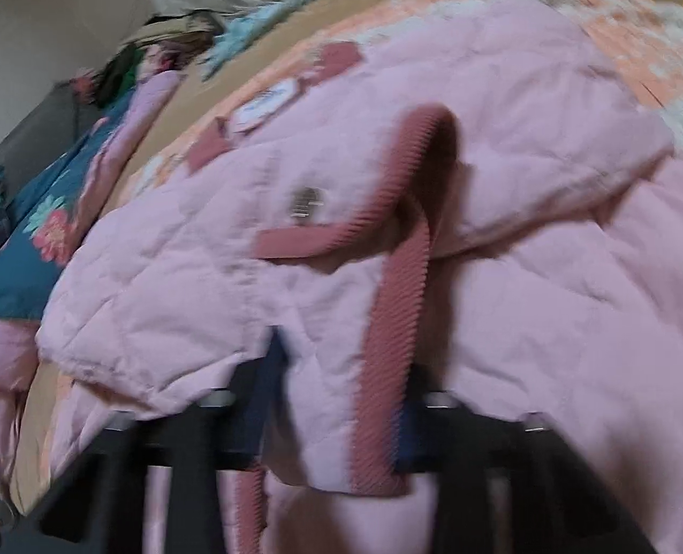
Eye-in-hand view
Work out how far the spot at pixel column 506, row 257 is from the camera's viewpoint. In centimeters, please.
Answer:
12.2 centimeters, roughly.
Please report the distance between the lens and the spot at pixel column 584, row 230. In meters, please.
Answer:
0.106 meters or so.
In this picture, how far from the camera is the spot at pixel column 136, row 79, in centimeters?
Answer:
Roughly 135.4 centimeters from the viewpoint.
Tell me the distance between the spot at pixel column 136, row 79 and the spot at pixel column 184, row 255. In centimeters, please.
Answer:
The distance is about 195.3 centimeters.
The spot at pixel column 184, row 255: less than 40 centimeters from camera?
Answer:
Yep
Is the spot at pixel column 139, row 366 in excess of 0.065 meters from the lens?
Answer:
Yep
